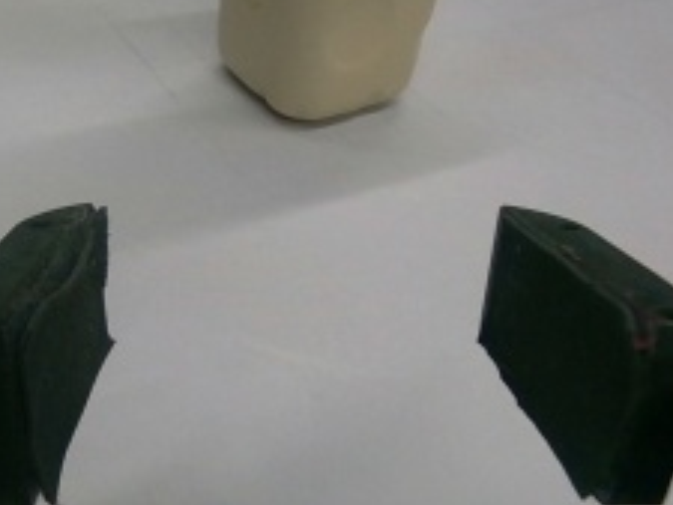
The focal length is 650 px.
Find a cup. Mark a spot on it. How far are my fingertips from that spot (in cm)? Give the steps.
Where the fingertips would meet: at (292, 265), depth ≈ 10.8 cm
Cup: at (333, 16), depth ≈ 26.5 cm
Ahead = object depth - fingertip depth = 26.5 - 10.8 = 15.7 cm
Right of the fingertips ≈ 2.4 cm
Down from the fingertips ≈ -10.9 cm
Total distance = √(ahead² + right² + down²) = √(15.7² + 2.4² + (-10.9)²) = 19.3 cm
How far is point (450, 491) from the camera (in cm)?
19.0
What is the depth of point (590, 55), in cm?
39.8
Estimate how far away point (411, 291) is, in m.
0.243
